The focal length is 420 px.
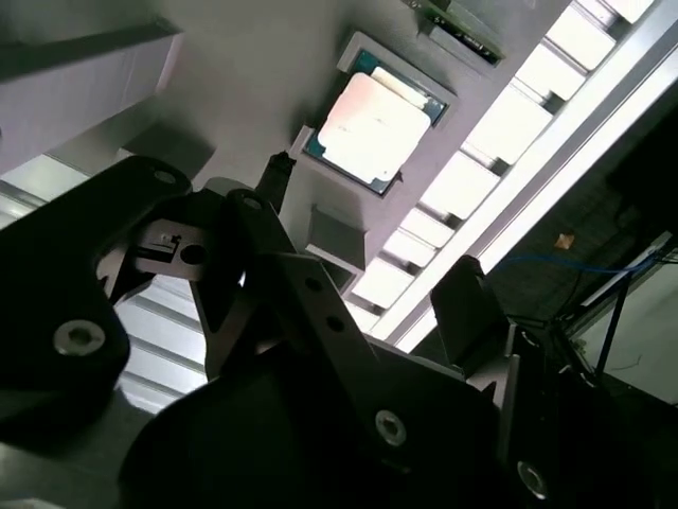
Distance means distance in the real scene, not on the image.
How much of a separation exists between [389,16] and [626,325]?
127.7 cm

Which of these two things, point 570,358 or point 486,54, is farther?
point 570,358

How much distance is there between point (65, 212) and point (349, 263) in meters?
0.14

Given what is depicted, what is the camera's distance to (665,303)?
1.10 meters

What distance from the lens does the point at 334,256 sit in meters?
0.21

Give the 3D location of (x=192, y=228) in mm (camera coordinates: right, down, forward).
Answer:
(-35, -6, 101)

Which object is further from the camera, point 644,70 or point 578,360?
point 578,360

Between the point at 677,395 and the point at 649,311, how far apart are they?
0.41 meters

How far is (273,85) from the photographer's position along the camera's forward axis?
19.9 centimetres

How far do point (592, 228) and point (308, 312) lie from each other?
48.29 inches

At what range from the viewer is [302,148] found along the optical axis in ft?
0.67

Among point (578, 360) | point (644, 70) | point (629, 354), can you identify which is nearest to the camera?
point (644, 70)

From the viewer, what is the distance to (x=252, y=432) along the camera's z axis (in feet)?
0.20

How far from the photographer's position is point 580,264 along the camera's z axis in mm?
1164

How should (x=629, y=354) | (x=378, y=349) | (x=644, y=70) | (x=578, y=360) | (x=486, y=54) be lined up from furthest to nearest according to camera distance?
(x=629, y=354), (x=578, y=360), (x=644, y=70), (x=486, y=54), (x=378, y=349)

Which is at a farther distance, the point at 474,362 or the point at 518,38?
the point at 518,38

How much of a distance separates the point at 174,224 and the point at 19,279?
38mm

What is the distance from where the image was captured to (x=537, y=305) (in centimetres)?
125.5

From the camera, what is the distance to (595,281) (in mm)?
1182

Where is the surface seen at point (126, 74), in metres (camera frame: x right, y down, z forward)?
(-0.081, -0.068, 0.158)

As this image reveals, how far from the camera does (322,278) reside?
0.306ft

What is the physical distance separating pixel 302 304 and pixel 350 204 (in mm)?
154

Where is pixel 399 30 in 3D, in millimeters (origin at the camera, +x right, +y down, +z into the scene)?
(27, -98, 185)
